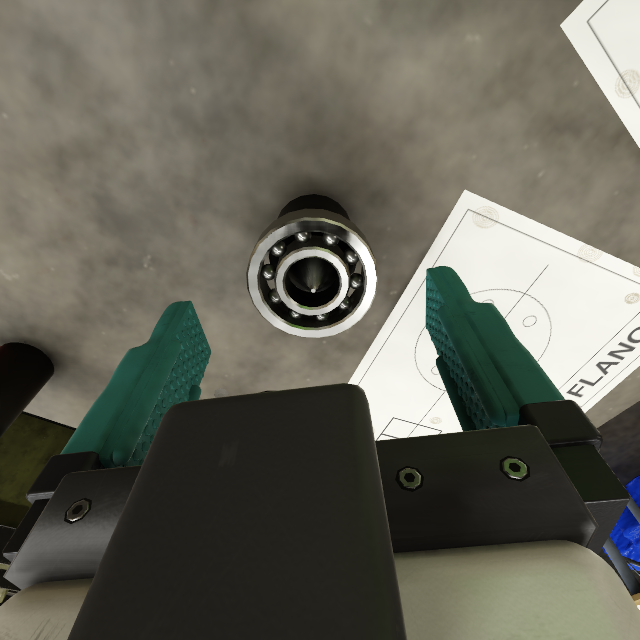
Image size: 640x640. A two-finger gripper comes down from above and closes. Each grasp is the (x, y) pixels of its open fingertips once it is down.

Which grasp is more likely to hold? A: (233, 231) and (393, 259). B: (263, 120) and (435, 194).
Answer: A

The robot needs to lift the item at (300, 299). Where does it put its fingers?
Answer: [[233, 258], [391, 260]]

